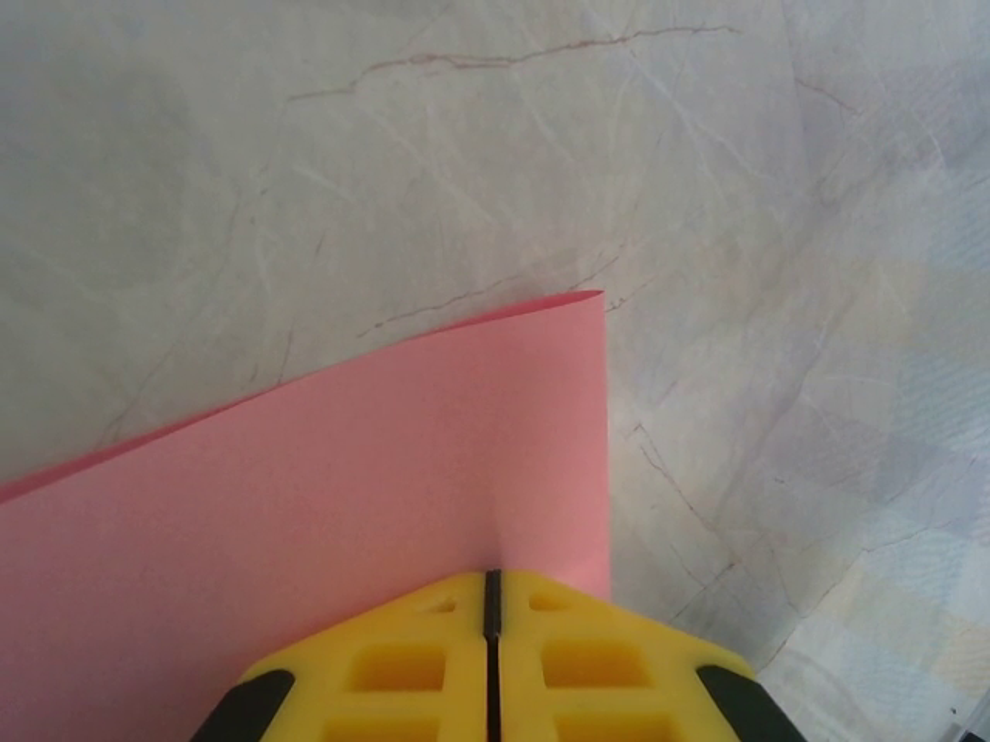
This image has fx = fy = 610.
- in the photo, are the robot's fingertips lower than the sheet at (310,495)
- Yes.
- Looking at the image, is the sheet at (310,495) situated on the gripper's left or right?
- Left, that's it.
